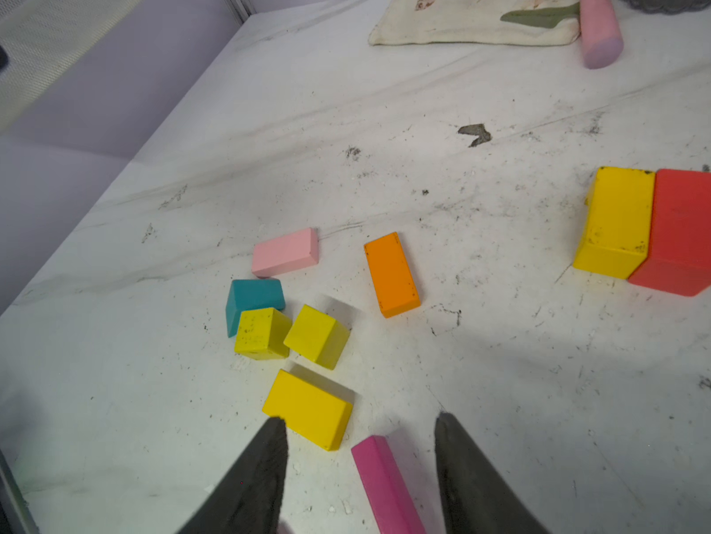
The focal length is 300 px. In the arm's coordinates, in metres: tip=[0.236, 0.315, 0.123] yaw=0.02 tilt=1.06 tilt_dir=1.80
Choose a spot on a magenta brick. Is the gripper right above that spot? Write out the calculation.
Magenta brick: pixel (385, 486)
Where the gripper would land: (416, 441)
Offset right in the picture ≈ -0.014 m
Offset up in the picture ≈ -0.019 m
Picture right, in the arm's axes = (cos(yaw), sin(yaw)) = (cos(0.02), sin(0.02)) = (1.000, 0.020)
Picture up, in the arm's axes = (-sin(yaw), cos(yaw)) = (-0.020, 1.000)
Move = offset right × picture right + offset up × picture up = -0.014 × (1.000, 0.020) + (-0.019) × (-0.020, 1.000) = (-0.014, -0.019) m
Target = tip + move = (0.236, 0.315) + (-0.014, -0.019) = (0.222, 0.296) m
Distance to move = √((-0.014)² + (-0.019)²) = 0.024 m
Lined up (within 0.02 m)? 0.024 ≥ 0.02, so no
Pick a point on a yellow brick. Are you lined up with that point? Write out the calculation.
Yellow brick: pixel (309, 410)
Where the gripper would land: (416, 441)
Offset right in the picture ≈ -0.066 m
Offset up in the picture ≈ 0.017 m
Picture right, in the arm's axes = (cos(yaw), sin(yaw)) = (cos(0.02), sin(0.02)) = (1.000, 0.020)
Picture up, in the arm's axes = (-sin(yaw), cos(yaw)) = (-0.020, 1.000)
Move = offset right × picture right + offset up × picture up = -0.066 × (1.000, 0.020) + 0.017 × (-0.020, 1.000) = (-0.066, 0.016) m
Target = tip + move = (0.236, 0.315) + (-0.066, 0.016) = (0.170, 0.331) m
Distance to move = √((-0.066)² + 0.016²) = 0.068 m
Lined up (within 0.02 m)? 0.068 ≥ 0.02, so no
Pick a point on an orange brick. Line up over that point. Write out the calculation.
Orange brick: pixel (391, 274)
Where the gripper would land: (416, 441)
Offset right in the picture ≈ -0.005 m
Offset up in the picture ≈ 0.101 m
Picture right, in the arm's axes = (cos(yaw), sin(yaw)) = (cos(0.02), sin(0.02)) = (1.000, 0.020)
Picture up, in the arm's axes = (-sin(yaw), cos(yaw)) = (-0.020, 1.000)
Move = offset right × picture right + offset up × picture up = -0.005 × (1.000, 0.020) + 0.101 × (-0.020, 1.000) = (-0.007, 0.101) m
Target = tip + move = (0.236, 0.315) + (-0.007, 0.101) = (0.229, 0.416) m
Distance to move = √((-0.007)² + 0.101²) = 0.101 m
Lined up before moving (within 0.02 m)? 0.101 ≥ 0.02, so no
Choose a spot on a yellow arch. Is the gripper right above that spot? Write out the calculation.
Yellow arch: pixel (618, 216)
Where the gripper would land: (416, 441)
Offset right in the picture ≈ 0.134 m
Offset up in the picture ≈ 0.102 m
Picture right, in the arm's axes = (cos(yaw), sin(yaw)) = (cos(0.02), sin(0.02)) = (1.000, 0.020)
Picture up, in the arm's axes = (-sin(yaw), cos(yaw)) = (-0.020, 1.000)
Move = offset right × picture right + offset up × picture up = 0.134 × (1.000, 0.020) + 0.102 × (-0.020, 1.000) = (0.132, 0.105) m
Target = tip + move = (0.236, 0.315) + (0.132, 0.105) = (0.368, 0.420) m
Distance to move = √(0.132² + 0.105²) = 0.169 m
Lined up (within 0.02 m)? 0.169 ≥ 0.02, so no
